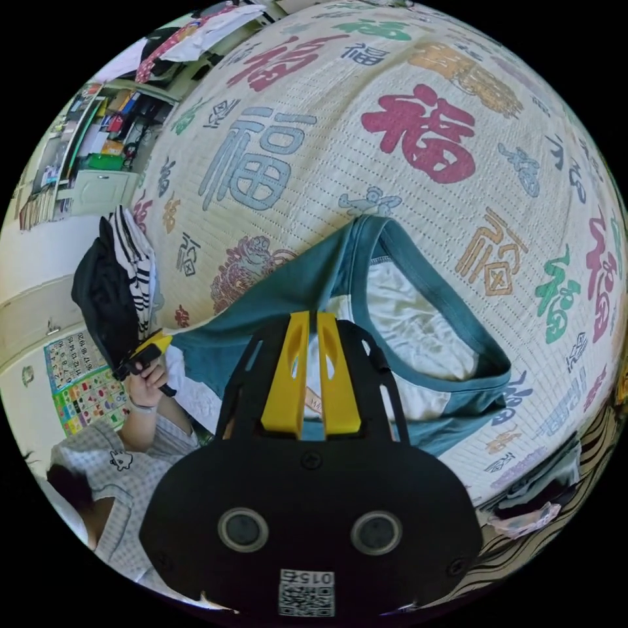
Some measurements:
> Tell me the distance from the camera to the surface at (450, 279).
0.140 metres
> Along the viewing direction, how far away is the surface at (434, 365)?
0.162 metres
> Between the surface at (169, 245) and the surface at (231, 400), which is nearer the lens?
the surface at (231, 400)
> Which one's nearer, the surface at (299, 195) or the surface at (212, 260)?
the surface at (299, 195)
